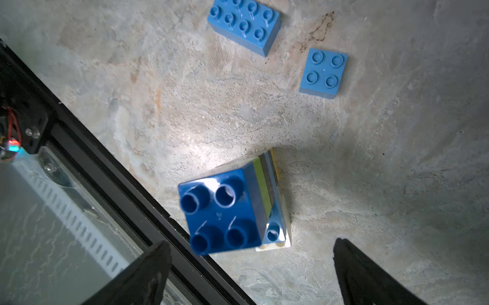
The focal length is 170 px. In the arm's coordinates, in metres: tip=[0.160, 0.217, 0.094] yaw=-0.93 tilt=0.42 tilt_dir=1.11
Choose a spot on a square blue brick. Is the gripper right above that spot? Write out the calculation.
Square blue brick: pixel (325, 64)
Where the gripper would land: (267, 192)
Offset right in the image ≈ 0.049 m
Offset up in the image ≈ 0.114 m
Image right, in the arm's axes = (cos(yaw), sin(yaw)) = (cos(-0.93), sin(-0.93)) = (0.598, -0.802)
Image up, in the arm's axes = (-sin(yaw), cos(yaw)) = (0.802, 0.598)
Move = offset right × image right + offset up × image up = 0.049 × (0.598, -0.802) + 0.114 × (0.802, 0.598) = (0.121, 0.029) m
New position = tip + move = (0.160, 0.217) + (0.121, 0.029) = (0.281, 0.246) m
Distance to move = √(0.121² + 0.029²) = 0.124 m
Lined up (within 0.02 m)? 0.124 ≥ 0.02, so no
